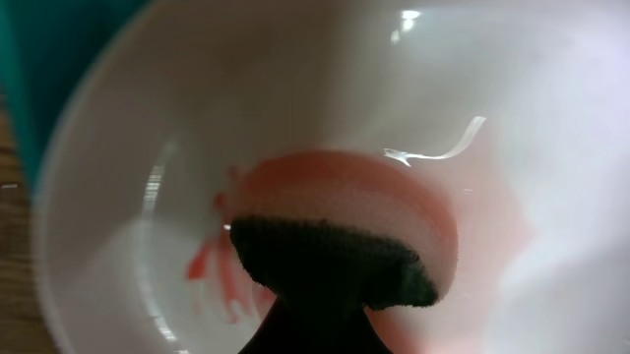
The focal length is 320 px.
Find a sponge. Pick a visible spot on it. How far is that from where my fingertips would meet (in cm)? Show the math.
Where the fingertips would meet: at (312, 291), depth ≈ 9.5 cm
Sponge: at (370, 217), depth ≈ 8.2 cm
Forward = object depth − fingertip depth = 8.2 − 9.5 = -1.3 cm
Right of the fingertips ≈ 1.5 cm
Down from the fingertips ≈ -2.4 cm
Total distance = √(forward² + right² + down²) = √((-1.3)² + 1.5² + (-2.4)²) = 3.1 cm
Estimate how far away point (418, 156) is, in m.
0.08
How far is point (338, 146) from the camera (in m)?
0.08
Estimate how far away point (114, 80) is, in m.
0.07
